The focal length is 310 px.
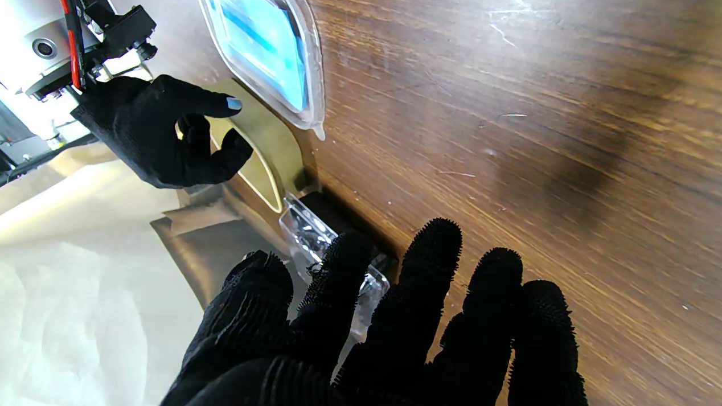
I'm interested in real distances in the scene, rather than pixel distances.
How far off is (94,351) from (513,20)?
0.779 m

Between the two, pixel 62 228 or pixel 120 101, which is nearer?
pixel 120 101

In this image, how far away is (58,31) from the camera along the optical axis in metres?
0.212

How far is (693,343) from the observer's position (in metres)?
0.126

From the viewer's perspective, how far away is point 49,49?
0.697 feet

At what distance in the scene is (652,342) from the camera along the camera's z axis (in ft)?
0.462

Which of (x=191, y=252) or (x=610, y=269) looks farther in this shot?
(x=191, y=252)

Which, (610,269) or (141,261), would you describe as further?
(141,261)

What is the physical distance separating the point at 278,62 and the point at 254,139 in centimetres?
9.0

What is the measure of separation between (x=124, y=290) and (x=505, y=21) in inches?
31.32

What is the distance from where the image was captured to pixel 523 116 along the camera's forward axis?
13.0 centimetres

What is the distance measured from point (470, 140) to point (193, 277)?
663 mm

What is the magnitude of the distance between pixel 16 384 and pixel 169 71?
640mm

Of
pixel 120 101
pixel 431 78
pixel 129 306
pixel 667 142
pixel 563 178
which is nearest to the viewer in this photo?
pixel 667 142

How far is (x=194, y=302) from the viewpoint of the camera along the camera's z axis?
606mm

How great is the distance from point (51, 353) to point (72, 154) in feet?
2.006

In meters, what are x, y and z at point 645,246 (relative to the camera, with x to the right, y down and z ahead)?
(0.110, 0.017, 0.121)

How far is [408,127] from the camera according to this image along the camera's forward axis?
18.7cm

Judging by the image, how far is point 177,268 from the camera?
66.3 centimetres

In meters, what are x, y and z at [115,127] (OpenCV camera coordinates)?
(-0.197, -0.060, 0.245)

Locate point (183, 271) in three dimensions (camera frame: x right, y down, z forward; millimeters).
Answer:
(-386, 148, 656)

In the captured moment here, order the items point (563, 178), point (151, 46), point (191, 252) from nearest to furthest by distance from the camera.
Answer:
point (563, 178), point (151, 46), point (191, 252)

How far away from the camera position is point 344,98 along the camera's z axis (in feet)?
0.721
